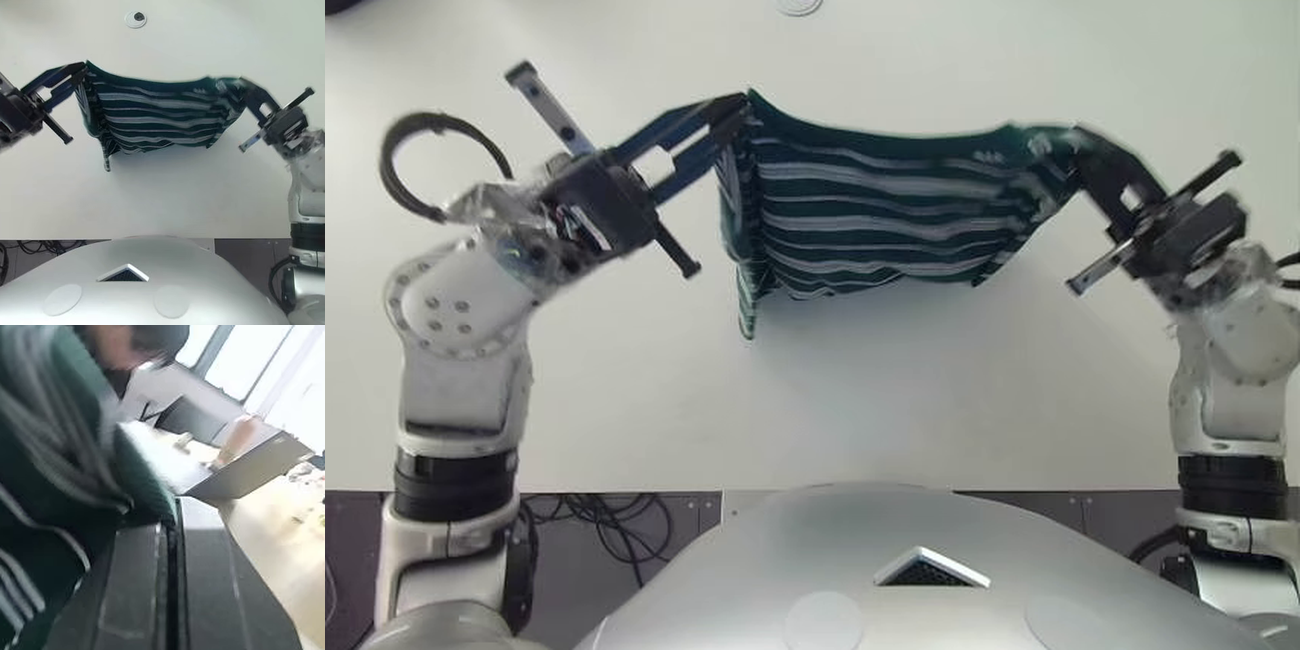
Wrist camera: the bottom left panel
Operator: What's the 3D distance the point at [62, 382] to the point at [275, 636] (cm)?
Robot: 6.5 cm
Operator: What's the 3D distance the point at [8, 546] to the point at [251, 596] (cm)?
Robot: 6.4 cm
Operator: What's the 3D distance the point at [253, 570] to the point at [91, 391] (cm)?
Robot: 4.9 cm
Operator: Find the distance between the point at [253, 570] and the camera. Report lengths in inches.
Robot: 2.6 in
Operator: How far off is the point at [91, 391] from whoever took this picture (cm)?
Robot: 8.4 cm
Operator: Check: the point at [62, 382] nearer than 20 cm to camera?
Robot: Yep
